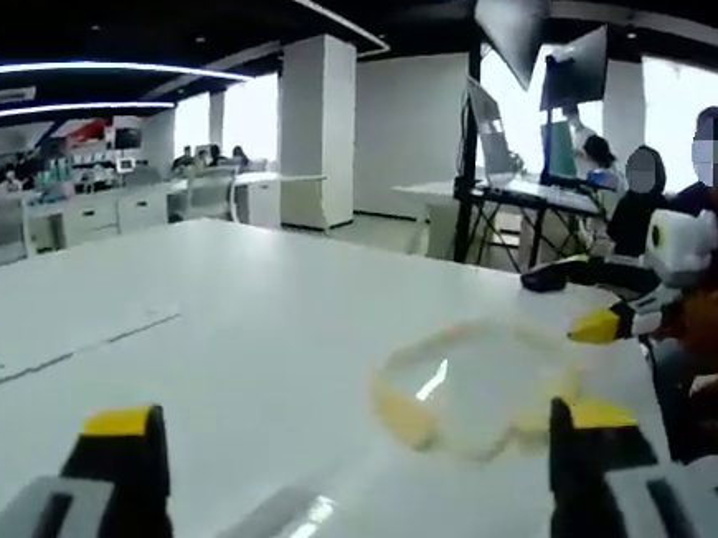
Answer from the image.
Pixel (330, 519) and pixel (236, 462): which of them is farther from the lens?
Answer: pixel (236, 462)
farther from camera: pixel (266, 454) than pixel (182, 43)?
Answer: no
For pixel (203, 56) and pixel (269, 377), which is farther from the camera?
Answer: pixel (203, 56)
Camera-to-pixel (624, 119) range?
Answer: 3.272 m
